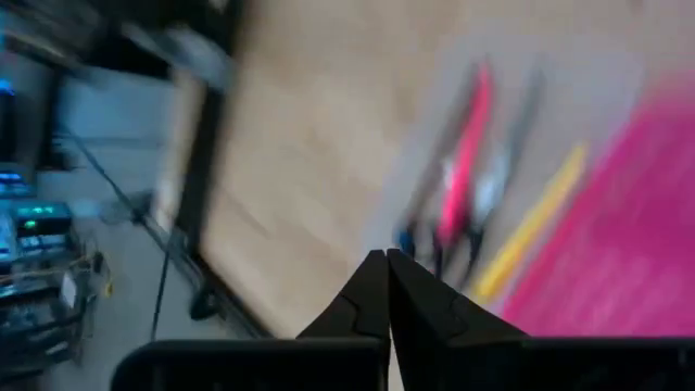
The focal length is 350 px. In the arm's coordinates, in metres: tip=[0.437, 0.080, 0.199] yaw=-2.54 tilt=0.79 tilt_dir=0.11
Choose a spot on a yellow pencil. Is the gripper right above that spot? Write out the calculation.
Yellow pencil: pixel (493, 280)
Spot straight below the gripper: (544, 223)
Error right in the image: about -0.036 m
Error up in the image: about -0.048 m
Image right, in the arm's axes = (cos(yaw), sin(yaw)) = (cos(-2.54), sin(-2.54)) = (-0.824, -0.566)
Image up, in the arm's axes = (-sin(yaw), cos(yaw)) = (0.566, -0.824)
Move = error right * image right + error up * image up = -0.036 * (-0.824, -0.566) + (-0.048) * (0.566, -0.824) = (0.002, 0.060) m
Goal = tip + move = (0.437, 0.080) + (0.002, 0.060) = (0.439, 0.140) m
Length of the move = sqrt(0.002^2 + 0.060^2) = 0.060 m
Lined up (within 0.02 m)? 0.060 >= 0.02, so no
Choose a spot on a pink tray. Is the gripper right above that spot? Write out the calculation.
Pink tray: pixel (606, 286)
Spot straight below the gripper: (544, 223)
Error right in the image: about 0.038 m
Error up in the image: about -0.040 m
Image right, in the arm's axes = (cos(yaw), sin(yaw)) = (cos(-2.54), sin(-2.54)) = (-0.824, -0.566)
Image up, in the arm's axes = (-sin(yaw), cos(yaw)) = (0.566, -0.824)
Move = error right * image right + error up * image up = 0.038 * (-0.824, -0.566) + (-0.040) * (0.566, -0.824) = (-0.054, 0.011) m
Goal = tip + move = (0.437, 0.080) + (-0.054, 0.011) = (0.383, 0.091) m
Length of the move = sqrt((-0.054)^2 + 0.011^2) = 0.055 m
Lined up (within 0.02 m)? 0.055 >= 0.02, so no
